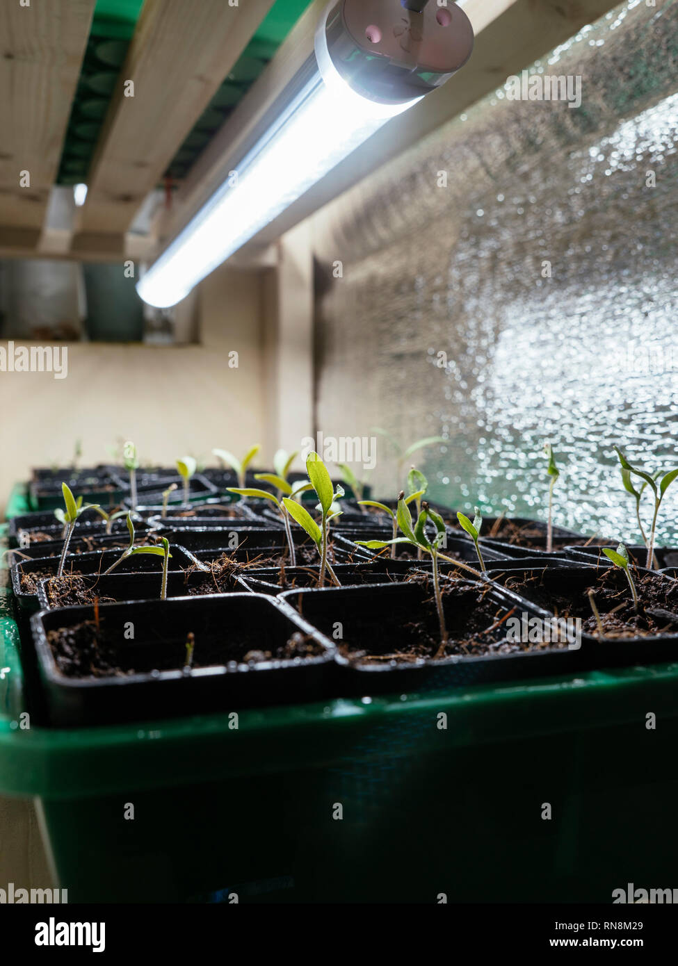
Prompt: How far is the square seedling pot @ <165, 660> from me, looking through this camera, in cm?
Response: ~28.3cm

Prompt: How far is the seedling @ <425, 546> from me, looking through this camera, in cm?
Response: ~29.4cm

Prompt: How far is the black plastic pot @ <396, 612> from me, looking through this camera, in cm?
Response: ~30.9cm

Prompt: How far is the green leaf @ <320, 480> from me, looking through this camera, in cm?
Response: ~31.9cm

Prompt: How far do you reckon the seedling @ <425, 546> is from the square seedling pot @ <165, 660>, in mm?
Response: ~80mm

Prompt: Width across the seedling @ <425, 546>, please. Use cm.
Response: ~2.4cm

